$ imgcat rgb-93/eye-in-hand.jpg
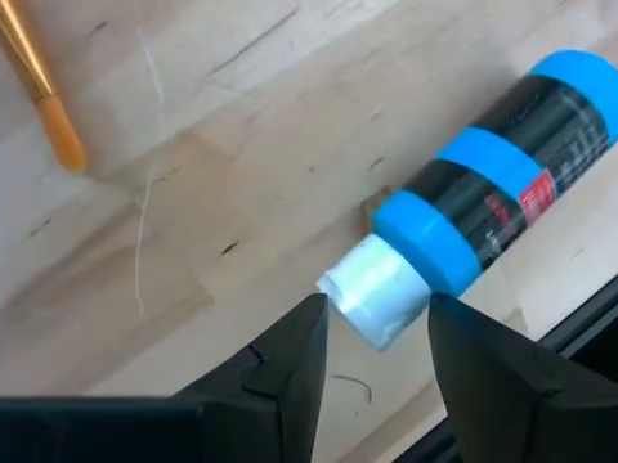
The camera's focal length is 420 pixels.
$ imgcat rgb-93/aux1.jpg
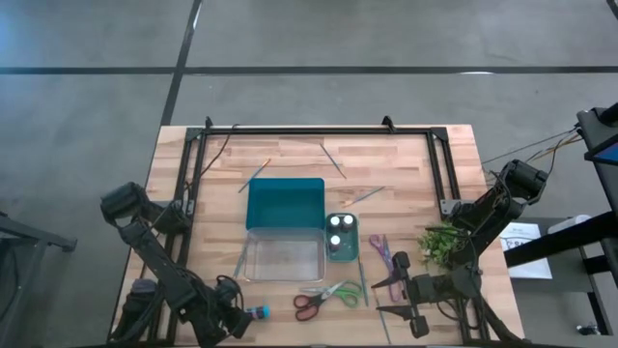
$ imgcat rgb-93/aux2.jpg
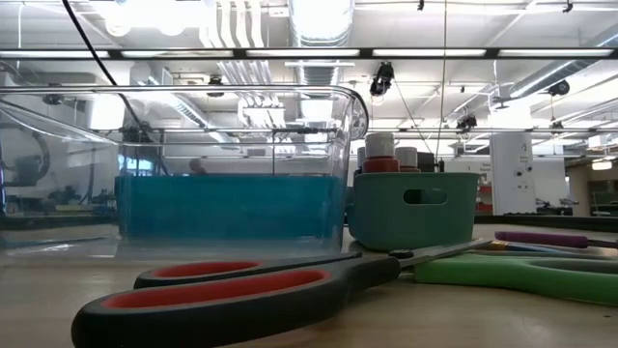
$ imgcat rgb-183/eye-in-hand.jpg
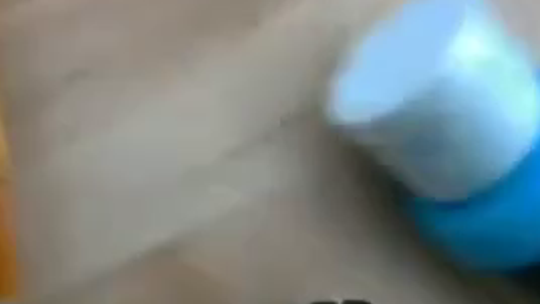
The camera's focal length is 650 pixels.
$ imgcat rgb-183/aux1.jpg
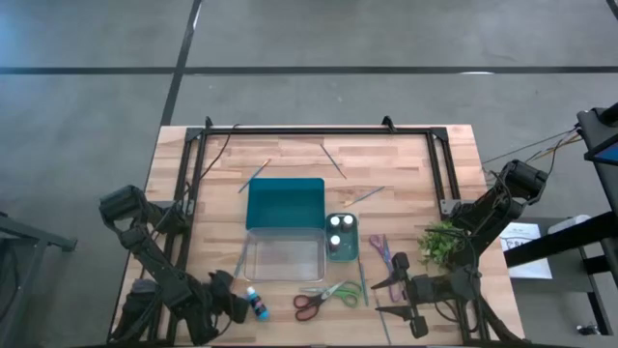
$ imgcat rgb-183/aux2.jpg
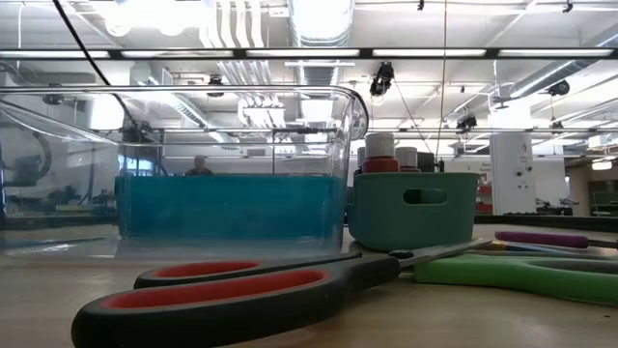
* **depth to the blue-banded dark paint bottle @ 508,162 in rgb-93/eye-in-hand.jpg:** 10.0 cm
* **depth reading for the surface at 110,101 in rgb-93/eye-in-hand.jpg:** 10.1 cm
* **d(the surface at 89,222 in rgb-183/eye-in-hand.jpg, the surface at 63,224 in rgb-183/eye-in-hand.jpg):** 0.4 cm
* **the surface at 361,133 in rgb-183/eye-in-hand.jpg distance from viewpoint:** 9.8 cm
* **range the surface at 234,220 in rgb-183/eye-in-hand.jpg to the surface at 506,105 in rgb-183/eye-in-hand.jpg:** 4.5 cm
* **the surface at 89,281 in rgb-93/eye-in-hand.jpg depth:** 11.0 cm
